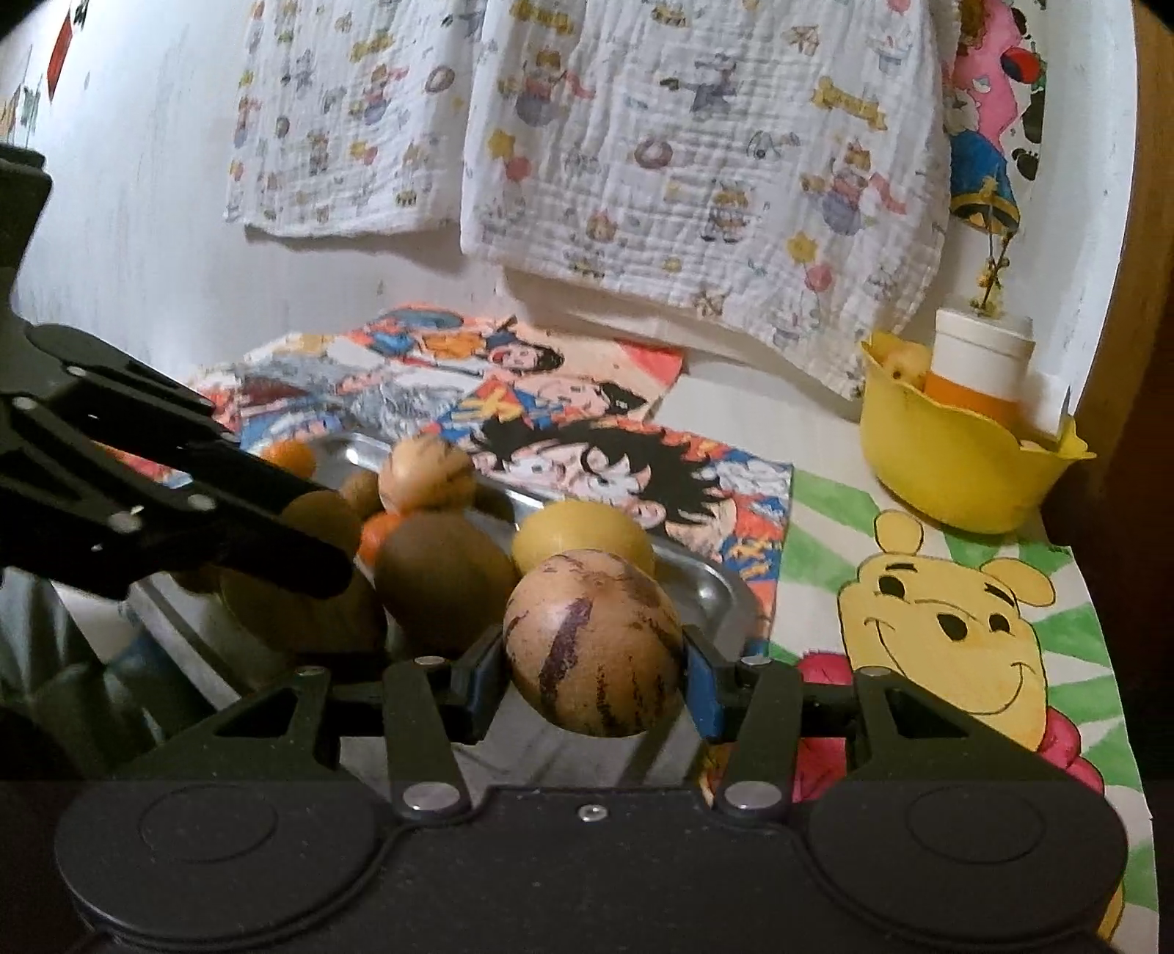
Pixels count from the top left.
**What is the camera-frame offset (left/right, up/down, forward/back) of the striped melon at <593, 630> relative to the yellow bowl at <955, 465>?**
Left: 24.4 cm, down: 5.5 cm, back: 19.2 cm

**What horizontal direction, left or right, takes the lemon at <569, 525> to the yellow bowl at <955, 465> in this picture?**
Right

**Is a finger opening of 3 cm too small for the striped melon? Write 1 for yes and 0 for no.**
1

